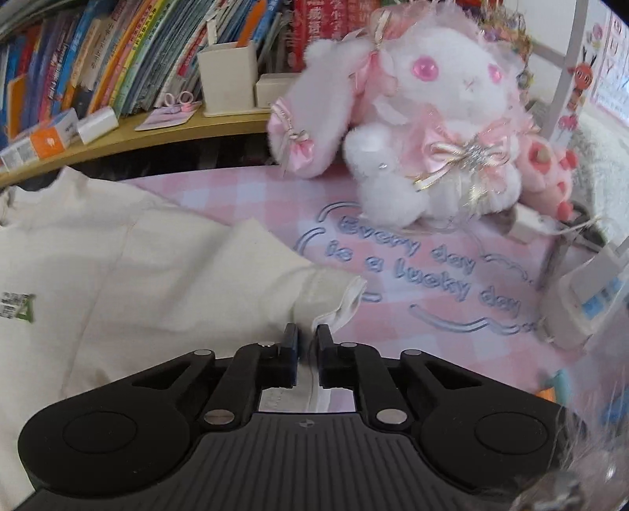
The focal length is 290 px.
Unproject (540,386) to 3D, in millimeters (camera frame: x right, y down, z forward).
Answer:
(157, 83, 137)

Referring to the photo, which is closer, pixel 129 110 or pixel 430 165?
pixel 430 165

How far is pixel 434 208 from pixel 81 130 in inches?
14.80

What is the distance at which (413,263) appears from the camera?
0.200 meters

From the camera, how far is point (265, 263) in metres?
0.171

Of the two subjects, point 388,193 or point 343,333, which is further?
point 388,193

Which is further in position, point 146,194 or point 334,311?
point 146,194

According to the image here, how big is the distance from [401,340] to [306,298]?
0.210 ft

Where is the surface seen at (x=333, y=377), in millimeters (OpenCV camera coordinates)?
(9, 38, 92)

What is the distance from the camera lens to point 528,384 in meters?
0.141

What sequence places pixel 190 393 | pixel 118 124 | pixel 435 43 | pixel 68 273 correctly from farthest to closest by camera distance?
pixel 118 124
pixel 68 273
pixel 435 43
pixel 190 393

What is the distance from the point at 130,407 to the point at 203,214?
19.6cm

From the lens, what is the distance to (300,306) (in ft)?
0.506

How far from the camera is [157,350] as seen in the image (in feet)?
0.471

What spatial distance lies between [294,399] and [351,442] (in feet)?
0.285

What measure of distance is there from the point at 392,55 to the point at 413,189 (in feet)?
0.309

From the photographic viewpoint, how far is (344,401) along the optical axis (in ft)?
0.434

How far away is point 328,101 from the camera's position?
0.190m

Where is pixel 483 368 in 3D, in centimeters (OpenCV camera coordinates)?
(11.2, 6.6, 15.2)

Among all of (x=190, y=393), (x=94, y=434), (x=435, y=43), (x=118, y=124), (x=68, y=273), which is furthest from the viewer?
(x=118, y=124)

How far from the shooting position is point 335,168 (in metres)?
0.263

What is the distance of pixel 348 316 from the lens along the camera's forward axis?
0.157 m

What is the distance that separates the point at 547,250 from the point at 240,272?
266mm
